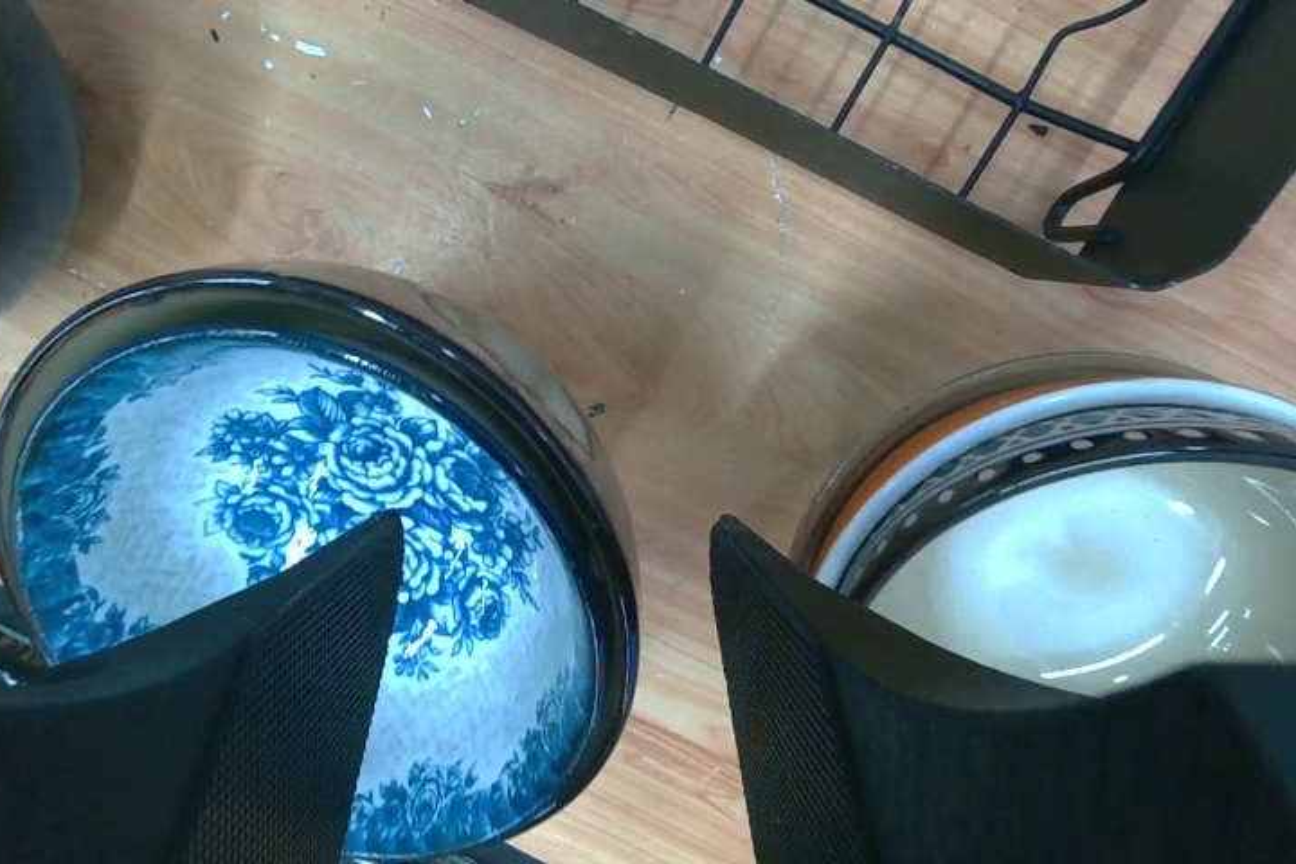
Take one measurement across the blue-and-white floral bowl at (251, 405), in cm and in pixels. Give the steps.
Real size ≈ 12.1 cm
Edge pixels: (43, 344), (621, 720)
Size in pixels = sqrt((621 - 43)^2 + (720 - 344)^2) = 690 px
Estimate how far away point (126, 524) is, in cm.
16.6
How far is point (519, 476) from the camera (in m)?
0.12
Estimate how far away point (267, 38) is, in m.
0.22
